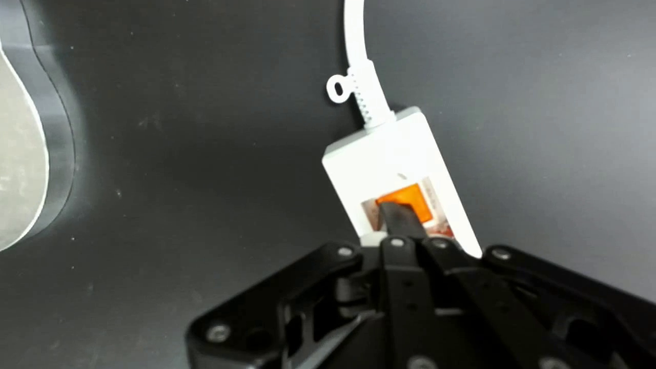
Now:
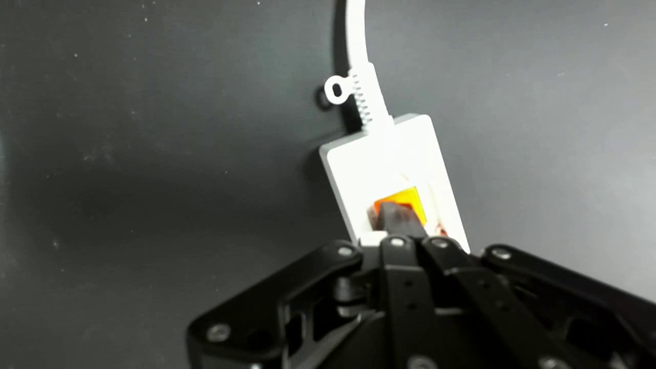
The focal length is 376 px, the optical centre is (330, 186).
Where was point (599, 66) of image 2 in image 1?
out of view
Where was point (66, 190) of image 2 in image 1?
[126, 150]
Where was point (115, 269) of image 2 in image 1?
[163, 219]
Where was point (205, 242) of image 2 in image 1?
[235, 205]
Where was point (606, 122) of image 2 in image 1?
out of view
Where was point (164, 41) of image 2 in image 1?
[203, 19]
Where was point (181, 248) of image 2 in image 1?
[215, 208]
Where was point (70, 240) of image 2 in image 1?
[129, 192]
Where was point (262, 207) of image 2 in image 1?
[285, 179]
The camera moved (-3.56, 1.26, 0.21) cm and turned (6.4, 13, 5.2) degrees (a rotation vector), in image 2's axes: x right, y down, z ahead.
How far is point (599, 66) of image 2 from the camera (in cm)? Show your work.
Same point in image 1: out of view, so can't triangulate
Estimated depth ≈ 21.3 cm
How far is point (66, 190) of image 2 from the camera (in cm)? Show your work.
Same point in image 1: (126, 150)
Lens distortion: small
Corrected for the turn = (126, 150) rotated by (-6.4, -13, -5.2) degrees = (-3, 216)
Disparity in x = -3 - 66 = -69 px
Pixels from centre = -3 - 330 = -333 px
Depth = (focal length * move right - pixels from centre * move ahead) / disparity = (376 * (-3.56) - (-333) * 0.21) / (-69) = (-1338.56 - (-69.93)) / (-69) = -1268.63 / (-69) = 18.4 cm
